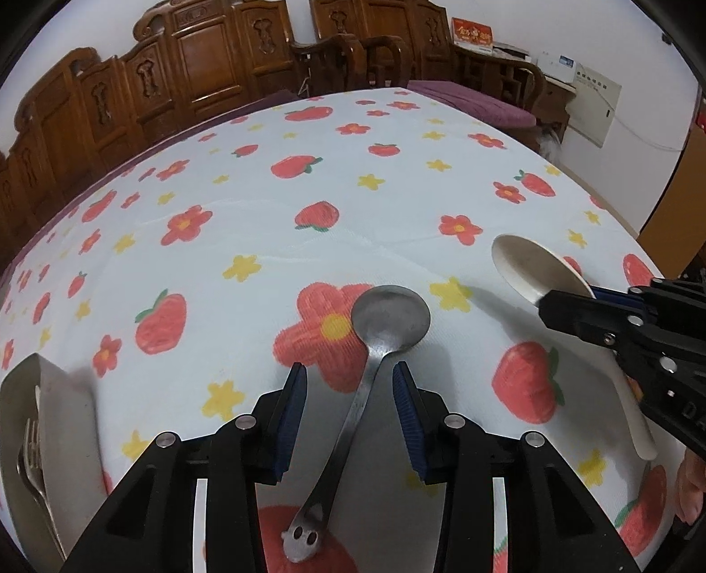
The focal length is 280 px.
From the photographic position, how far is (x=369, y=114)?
0.365 meters

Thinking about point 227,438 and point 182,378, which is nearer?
point 227,438

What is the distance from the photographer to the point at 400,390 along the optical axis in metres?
0.102

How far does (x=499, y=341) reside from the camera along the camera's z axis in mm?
143

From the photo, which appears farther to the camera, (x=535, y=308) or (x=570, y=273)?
(x=535, y=308)

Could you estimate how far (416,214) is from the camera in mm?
209

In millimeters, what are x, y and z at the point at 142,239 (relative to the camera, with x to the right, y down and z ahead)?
(-212, -50, 216)

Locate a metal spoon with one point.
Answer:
[387,324]

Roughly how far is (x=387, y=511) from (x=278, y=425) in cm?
7.2

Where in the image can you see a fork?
[31,462]

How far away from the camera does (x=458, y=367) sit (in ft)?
0.444

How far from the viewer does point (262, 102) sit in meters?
0.810

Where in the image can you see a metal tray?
[60, 426]

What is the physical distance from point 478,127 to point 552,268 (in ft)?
1.198

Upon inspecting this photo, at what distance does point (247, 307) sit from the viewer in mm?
163

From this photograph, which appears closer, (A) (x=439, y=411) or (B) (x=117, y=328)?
(A) (x=439, y=411)

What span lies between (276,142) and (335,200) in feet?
0.544

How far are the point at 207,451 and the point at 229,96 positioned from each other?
116.3cm

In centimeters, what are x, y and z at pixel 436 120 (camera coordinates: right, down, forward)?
(12.7, -25.5, 35.2)

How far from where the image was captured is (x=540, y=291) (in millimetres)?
106
